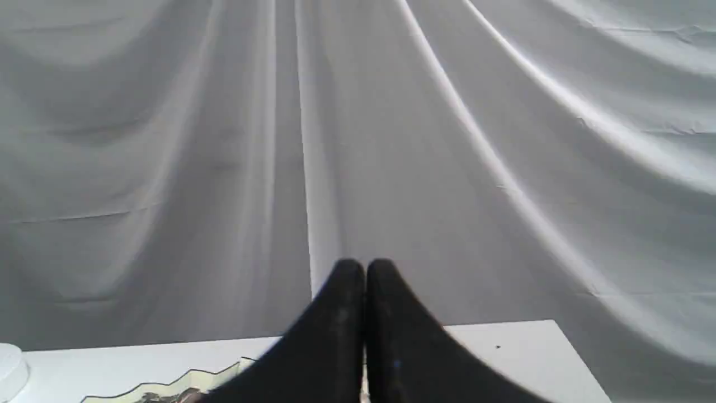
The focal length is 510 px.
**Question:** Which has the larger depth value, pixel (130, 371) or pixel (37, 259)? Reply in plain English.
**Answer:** Pixel (37, 259) is the more distant one.

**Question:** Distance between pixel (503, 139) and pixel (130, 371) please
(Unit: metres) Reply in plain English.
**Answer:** 0.94 m

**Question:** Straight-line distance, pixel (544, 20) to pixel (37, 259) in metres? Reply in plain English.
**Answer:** Estimated: 1.57 m.

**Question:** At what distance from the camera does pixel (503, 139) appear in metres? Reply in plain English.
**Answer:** 1.25 m or so.

